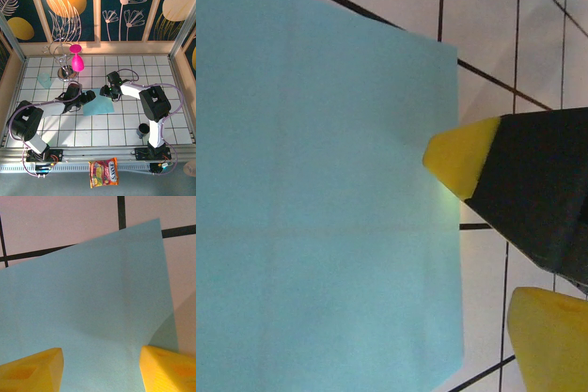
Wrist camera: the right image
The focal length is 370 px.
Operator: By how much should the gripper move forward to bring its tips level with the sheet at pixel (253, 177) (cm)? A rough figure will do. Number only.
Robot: 5
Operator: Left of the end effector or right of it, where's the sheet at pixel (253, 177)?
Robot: left
